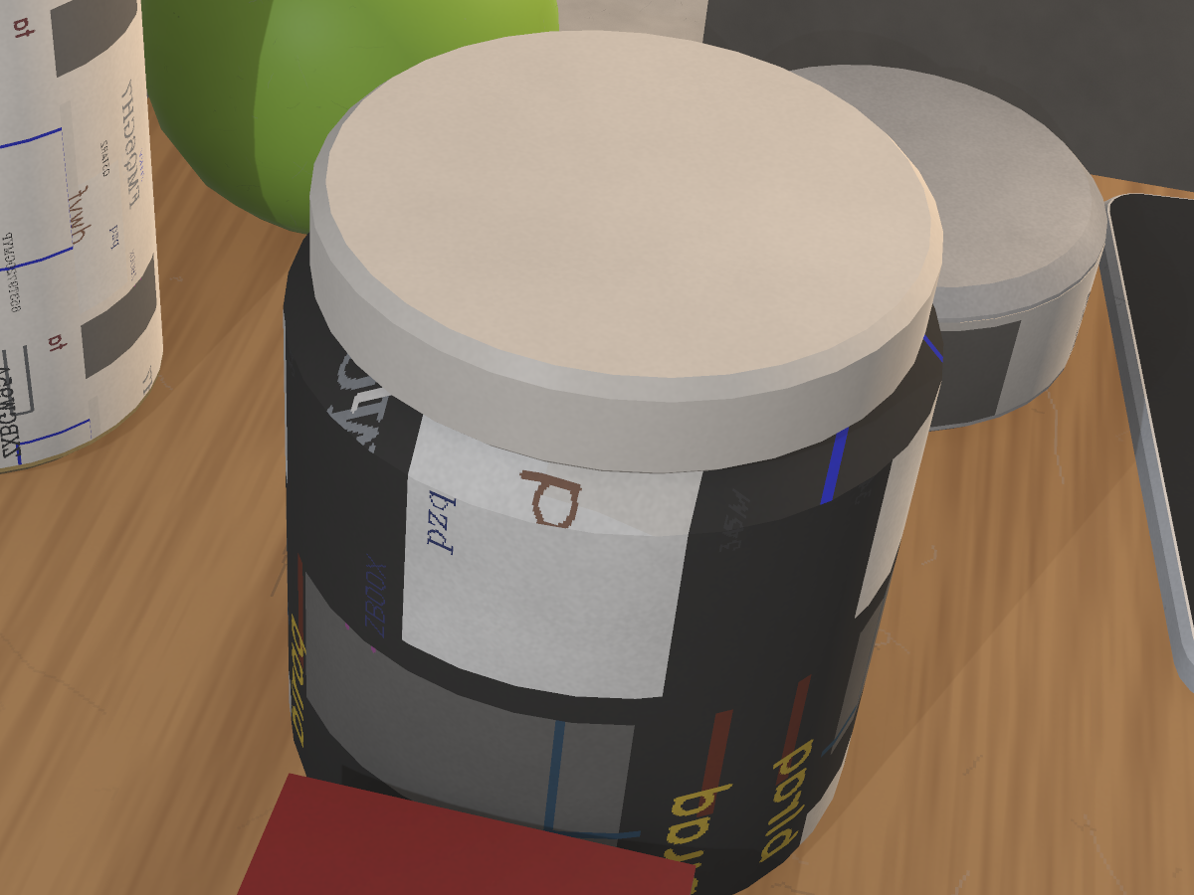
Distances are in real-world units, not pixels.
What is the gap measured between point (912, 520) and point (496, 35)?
0.119 meters

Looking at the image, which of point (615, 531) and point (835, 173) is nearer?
point (615, 531)

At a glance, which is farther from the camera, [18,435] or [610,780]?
[18,435]

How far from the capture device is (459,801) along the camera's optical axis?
0.286m

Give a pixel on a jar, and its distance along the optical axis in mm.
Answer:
[603, 441], 243 mm

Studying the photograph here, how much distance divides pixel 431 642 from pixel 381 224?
54 mm

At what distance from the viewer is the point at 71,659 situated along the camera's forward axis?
1.108 feet

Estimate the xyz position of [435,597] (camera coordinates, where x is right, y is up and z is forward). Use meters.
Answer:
(-0.020, -0.019, 0.263)

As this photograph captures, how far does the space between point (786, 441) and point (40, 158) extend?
14.3 centimetres

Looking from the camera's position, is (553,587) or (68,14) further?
(68,14)

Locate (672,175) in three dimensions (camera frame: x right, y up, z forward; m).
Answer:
(0.010, 0.036, 0.271)

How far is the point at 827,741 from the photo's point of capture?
11.80 inches

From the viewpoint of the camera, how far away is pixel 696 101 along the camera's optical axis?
0.285 metres

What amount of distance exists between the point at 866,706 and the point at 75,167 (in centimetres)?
15.6

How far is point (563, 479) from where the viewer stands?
0.816 feet

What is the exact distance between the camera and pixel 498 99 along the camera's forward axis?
0.923ft

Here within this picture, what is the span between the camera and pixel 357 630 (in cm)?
27.9

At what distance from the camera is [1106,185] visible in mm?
472
